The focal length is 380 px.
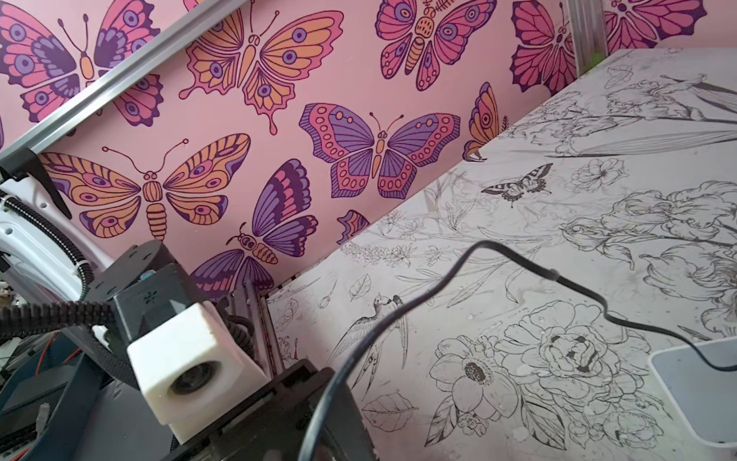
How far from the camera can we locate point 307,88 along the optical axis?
629 mm

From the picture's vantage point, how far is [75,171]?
531 millimetres

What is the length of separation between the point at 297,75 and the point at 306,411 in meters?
0.54

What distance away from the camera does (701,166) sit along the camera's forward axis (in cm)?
47.6

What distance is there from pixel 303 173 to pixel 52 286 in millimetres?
441

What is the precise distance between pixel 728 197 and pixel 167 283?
0.50 metres

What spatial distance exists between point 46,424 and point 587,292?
2.318 feet

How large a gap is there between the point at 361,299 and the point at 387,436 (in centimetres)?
19.4

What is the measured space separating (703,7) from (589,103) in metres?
0.16

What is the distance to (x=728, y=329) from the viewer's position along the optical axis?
0.34 meters

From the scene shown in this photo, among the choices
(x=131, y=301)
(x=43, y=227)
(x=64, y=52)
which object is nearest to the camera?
(x=131, y=301)

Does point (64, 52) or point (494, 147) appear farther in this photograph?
point (494, 147)

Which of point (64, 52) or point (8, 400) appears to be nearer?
point (64, 52)

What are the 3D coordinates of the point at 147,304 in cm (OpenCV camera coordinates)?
(-8.4, 2.6, 13.3)

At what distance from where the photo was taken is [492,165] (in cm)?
64.5

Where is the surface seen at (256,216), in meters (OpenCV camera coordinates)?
(-0.202, -0.024, 0.667)

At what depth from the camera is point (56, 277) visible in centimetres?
27.8

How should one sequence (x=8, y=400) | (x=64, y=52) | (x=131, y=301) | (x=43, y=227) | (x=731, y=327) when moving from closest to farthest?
1. (x=131, y=301)
2. (x=43, y=227)
3. (x=731, y=327)
4. (x=64, y=52)
5. (x=8, y=400)

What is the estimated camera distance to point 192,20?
512 mm

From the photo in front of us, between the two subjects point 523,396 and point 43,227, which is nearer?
point 43,227

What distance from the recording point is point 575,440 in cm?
31.8

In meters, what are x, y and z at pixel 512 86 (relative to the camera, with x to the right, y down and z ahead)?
(0.248, -0.240, 0.774)

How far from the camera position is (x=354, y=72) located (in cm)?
65.0
